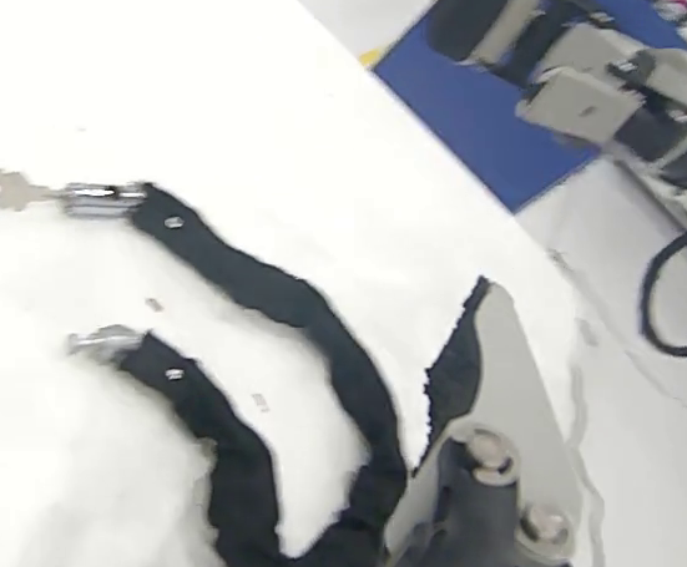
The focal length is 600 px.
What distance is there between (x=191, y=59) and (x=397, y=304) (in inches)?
10.67

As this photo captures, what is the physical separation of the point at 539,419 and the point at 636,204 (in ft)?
14.263

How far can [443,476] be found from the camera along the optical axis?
0.292ft

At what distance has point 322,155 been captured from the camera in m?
0.561

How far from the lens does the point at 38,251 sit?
0.286m

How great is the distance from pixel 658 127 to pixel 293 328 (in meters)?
0.216

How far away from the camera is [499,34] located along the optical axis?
326mm

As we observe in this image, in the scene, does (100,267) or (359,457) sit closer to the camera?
(100,267)

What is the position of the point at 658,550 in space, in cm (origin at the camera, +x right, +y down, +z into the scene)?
(86.2, 74.2, 195.1)

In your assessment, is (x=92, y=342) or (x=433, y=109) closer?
(x=92, y=342)

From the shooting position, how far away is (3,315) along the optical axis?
25.3 cm

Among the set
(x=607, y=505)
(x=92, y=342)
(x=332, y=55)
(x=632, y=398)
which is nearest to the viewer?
(x=92, y=342)

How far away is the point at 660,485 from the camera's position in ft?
7.187

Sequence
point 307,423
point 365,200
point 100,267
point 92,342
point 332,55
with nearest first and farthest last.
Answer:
point 92,342, point 100,267, point 307,423, point 365,200, point 332,55

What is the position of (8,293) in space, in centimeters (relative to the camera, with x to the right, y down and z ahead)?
(-15.9, 0.6, 26.1)

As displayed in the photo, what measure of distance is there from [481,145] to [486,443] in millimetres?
1205

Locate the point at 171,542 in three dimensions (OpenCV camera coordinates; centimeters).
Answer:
(-7.4, 11.6, 25.9)

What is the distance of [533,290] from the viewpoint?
696 mm

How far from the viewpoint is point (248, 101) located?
52.7cm

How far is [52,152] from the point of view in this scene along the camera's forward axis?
0.331m

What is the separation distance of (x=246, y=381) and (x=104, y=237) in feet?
0.384

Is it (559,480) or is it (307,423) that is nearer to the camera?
(559,480)

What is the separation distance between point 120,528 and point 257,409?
111 mm
